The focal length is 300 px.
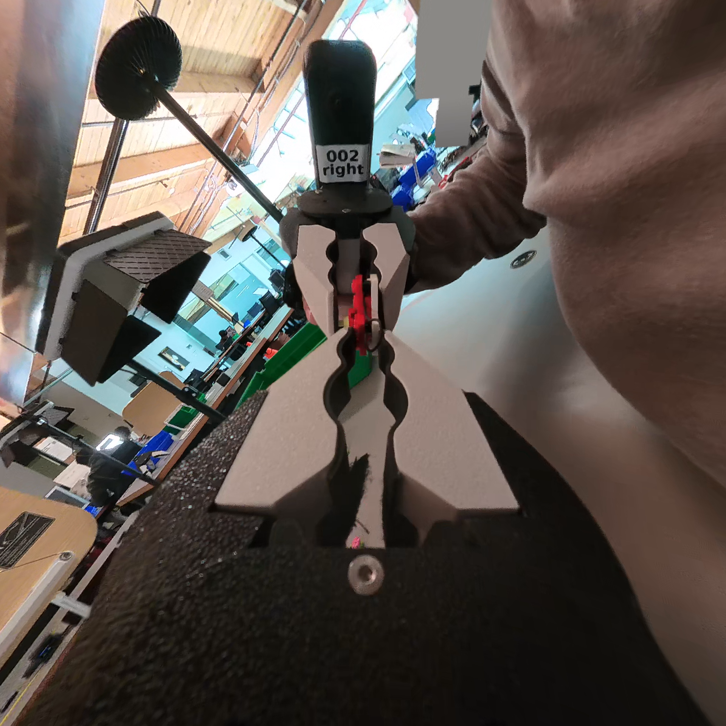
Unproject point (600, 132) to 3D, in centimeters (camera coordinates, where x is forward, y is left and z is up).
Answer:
(13.8, -10.7, 10.4)

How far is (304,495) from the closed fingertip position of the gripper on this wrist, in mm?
97

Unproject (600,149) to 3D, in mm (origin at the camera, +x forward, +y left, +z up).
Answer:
(138, -107, 97)

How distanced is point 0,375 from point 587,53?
254.83 inches

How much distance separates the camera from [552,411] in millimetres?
238

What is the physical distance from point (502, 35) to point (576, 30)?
5.4cm

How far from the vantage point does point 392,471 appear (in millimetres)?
75

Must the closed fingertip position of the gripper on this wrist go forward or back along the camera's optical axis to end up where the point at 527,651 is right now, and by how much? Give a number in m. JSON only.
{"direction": "back", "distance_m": 0.110}

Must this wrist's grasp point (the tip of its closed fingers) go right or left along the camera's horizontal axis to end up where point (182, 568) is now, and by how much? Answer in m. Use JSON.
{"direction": "left", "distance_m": 0.032}

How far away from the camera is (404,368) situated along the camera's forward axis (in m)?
0.11

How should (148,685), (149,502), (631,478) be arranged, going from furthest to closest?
(631,478), (149,502), (148,685)

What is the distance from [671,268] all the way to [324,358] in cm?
13.5

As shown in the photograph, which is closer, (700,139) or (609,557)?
(609,557)

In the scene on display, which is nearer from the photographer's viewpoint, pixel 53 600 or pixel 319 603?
pixel 319 603

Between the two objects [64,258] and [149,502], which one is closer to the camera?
[149,502]

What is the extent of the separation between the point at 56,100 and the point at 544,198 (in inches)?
108.49

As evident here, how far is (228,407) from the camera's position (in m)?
1.98

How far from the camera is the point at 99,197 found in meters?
3.52

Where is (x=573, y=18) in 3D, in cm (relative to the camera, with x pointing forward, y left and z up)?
(12.9, -8.9, 14.6)

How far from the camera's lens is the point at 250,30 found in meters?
4.06

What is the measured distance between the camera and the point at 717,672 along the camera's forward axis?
0.384 ft

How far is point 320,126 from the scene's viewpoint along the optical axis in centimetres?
20.6

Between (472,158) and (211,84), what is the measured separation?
15.568ft

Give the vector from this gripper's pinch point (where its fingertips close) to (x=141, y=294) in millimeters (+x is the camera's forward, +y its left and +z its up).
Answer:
(527, 494, 137)

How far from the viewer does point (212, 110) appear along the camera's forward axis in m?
4.60

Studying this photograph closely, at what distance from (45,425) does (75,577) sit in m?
1.44

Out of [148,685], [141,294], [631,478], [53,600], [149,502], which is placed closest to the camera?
[148,685]
